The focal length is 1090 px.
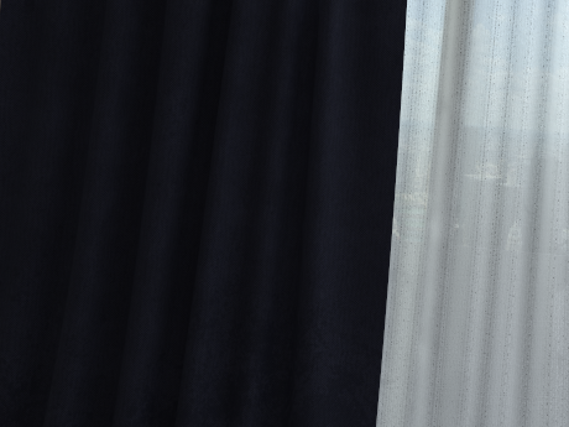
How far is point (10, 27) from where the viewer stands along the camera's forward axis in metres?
3.29

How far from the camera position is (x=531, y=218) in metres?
2.95

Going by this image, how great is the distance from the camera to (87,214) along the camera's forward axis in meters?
3.17

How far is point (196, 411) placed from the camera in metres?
3.09

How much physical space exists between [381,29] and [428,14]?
15cm

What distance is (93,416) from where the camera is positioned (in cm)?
324

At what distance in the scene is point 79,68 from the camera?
3.27 metres

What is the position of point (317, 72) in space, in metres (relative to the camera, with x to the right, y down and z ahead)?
(0.09, -0.39, 3.05)

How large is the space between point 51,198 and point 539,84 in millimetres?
1432

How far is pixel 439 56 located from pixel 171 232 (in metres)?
0.91

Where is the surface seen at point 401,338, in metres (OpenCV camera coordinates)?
(0.33, 0.35, 3.08)

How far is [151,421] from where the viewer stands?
3.18m

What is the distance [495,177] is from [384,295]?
0.45 meters

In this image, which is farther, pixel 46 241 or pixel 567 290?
pixel 46 241

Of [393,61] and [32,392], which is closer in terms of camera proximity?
[393,61]

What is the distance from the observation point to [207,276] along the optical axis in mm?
3082

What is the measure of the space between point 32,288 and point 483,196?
4.32 ft

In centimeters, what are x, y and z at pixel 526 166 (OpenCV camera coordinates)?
(68, -13, 301)

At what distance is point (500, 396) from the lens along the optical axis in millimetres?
3023

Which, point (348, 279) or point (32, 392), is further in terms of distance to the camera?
point (32, 392)

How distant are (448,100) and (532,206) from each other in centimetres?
38
